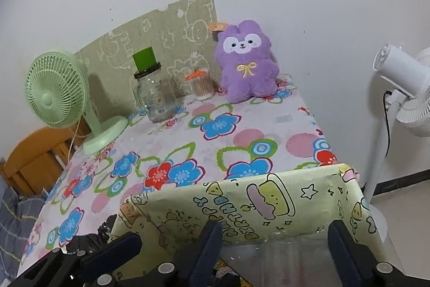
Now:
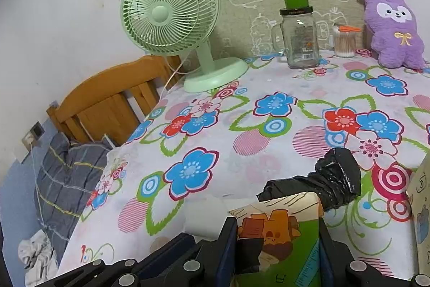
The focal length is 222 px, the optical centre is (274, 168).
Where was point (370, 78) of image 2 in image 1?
[207, 121]
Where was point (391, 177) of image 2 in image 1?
hidden
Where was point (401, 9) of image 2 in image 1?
[248, 38]
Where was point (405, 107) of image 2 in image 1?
[219, 149]
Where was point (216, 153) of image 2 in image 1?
[83, 211]
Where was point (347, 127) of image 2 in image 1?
[158, 182]
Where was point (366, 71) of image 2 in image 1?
[209, 113]
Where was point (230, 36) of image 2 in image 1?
[116, 96]
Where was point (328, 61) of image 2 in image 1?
[184, 109]
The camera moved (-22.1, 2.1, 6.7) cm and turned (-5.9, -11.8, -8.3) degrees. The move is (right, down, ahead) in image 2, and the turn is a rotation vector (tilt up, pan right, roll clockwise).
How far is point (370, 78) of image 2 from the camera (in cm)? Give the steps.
Match in image 1: (207, 121)
Lens distortion: too large to triangulate
Depth ≈ 38.6 cm
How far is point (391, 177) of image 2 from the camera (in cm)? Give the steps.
Match in image 1: hidden, so can't triangulate
Depth ≈ 22.3 cm
